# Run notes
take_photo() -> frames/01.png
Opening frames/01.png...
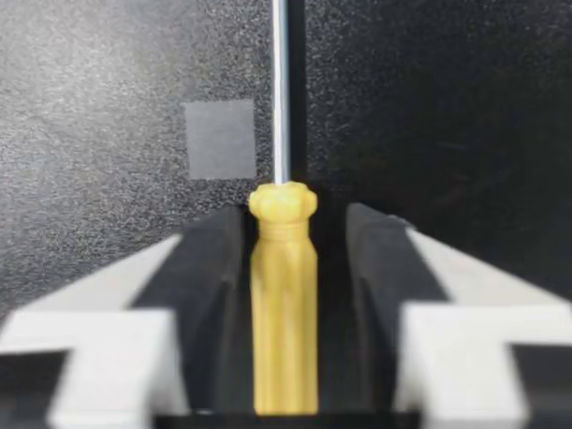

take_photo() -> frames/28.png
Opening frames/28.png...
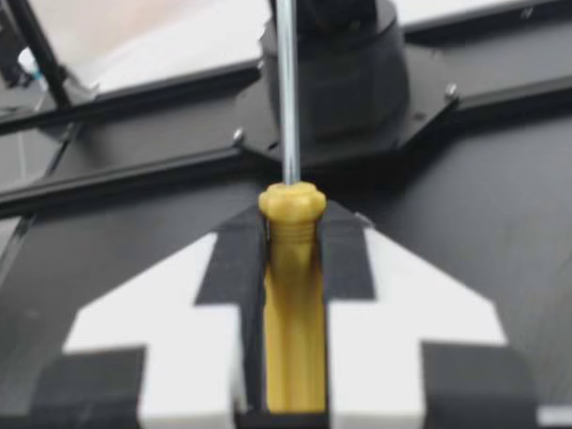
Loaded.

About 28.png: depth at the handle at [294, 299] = 123 millimetres
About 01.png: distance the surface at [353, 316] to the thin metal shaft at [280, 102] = 62 millimetres
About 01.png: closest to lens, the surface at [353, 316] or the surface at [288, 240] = the surface at [288, 240]
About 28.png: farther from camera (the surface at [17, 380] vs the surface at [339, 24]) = the surface at [339, 24]
